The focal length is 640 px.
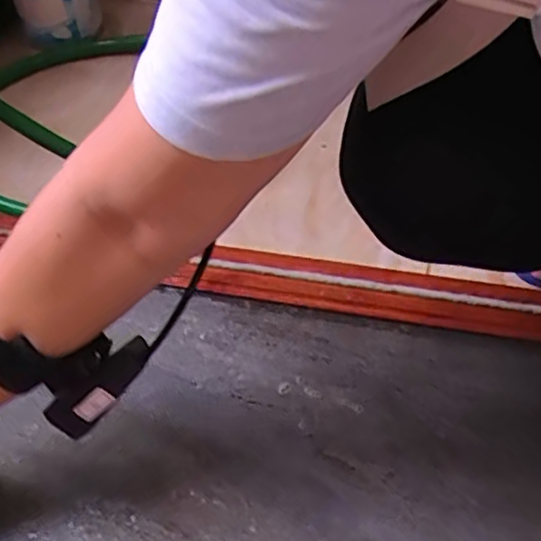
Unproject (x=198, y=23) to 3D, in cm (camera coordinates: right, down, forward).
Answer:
(-2.6, -9.0, 22.7)

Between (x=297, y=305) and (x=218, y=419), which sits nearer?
(x=218, y=419)

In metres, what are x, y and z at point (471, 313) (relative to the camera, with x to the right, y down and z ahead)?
(0.165, 0.035, 0.544)

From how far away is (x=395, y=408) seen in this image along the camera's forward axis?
0.504 metres

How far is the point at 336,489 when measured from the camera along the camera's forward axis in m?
0.469

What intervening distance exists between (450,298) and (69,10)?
1.897 ft

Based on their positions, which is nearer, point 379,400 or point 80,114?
point 379,400

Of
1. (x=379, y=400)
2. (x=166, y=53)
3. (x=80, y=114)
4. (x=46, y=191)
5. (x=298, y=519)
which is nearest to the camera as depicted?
(x=166, y=53)

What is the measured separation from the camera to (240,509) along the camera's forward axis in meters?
0.460

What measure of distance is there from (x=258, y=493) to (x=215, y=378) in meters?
0.096

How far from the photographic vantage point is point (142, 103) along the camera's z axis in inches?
10.23

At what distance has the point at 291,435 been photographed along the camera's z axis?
491 millimetres

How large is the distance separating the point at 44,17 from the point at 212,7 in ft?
2.140

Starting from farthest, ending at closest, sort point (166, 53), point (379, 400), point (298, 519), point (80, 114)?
1. point (80, 114)
2. point (379, 400)
3. point (298, 519)
4. point (166, 53)

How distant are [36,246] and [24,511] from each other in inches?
10.13

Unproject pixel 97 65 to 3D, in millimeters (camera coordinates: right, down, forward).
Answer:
(-222, -263, 791)

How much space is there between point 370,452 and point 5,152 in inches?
19.55

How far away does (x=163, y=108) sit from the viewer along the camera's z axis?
25.4cm

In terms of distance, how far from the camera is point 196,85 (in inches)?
9.49

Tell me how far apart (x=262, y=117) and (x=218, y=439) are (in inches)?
12.14

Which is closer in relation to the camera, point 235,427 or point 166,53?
point 166,53

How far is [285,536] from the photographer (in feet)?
1.473

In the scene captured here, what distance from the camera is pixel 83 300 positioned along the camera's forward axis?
1.086 ft
